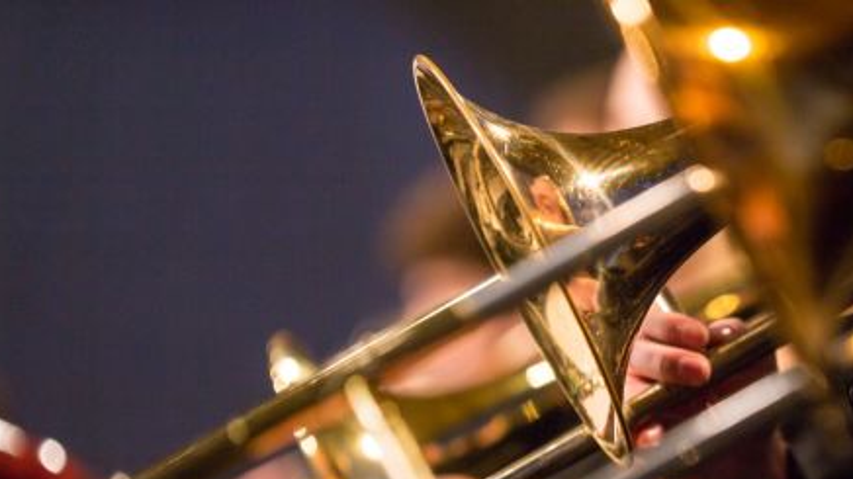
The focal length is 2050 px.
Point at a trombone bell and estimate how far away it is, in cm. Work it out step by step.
Pixel: (550, 210)
Opposite edges: (425, 57), (628, 452)
Span in pixels = √((628 − 425)² + (452 − 57)²) = 444 px
Actual span ≈ 21.0 cm
Distance from the camera = focal length × actual span ÷ span in pixels = 2050 × 21.0 ÷ 444 = 97.0 cm
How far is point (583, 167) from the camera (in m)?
0.980
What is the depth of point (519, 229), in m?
0.976
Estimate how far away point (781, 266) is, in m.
0.735
